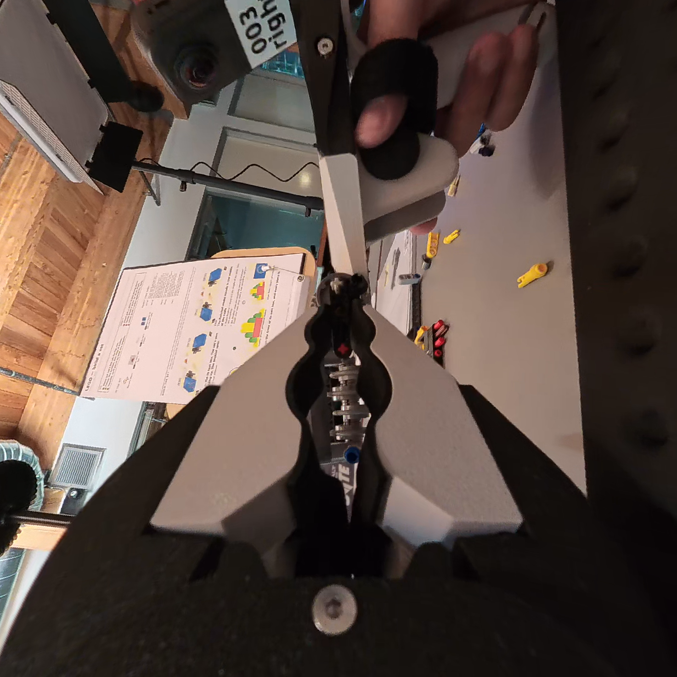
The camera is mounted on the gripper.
Query: What's the distance from my viewpoint to the spot at pixel [422, 126]?
Result: 0.16 m
Query: closer one? the spot at pixel [108, 195] / the spot at pixel [116, 166]
Result: The spot at pixel [116, 166]
Query: Give me the range from the camera to the spot at pixel [229, 233].
Result: 5.04 m
Query: Distance of the spot at pixel [430, 77] from the lens?
Result: 0.15 m
Query: Compute the depth of the spot at pixel [60, 359] in camera coordinates.
Result: 3.80 m
Query: Measure the spot at pixel [229, 233] to the spot at pixel [430, 77], straight line.
Result: 5.27 m
Query: The spot at pixel [94, 324] is how far from the camera?
Result: 3.98 m
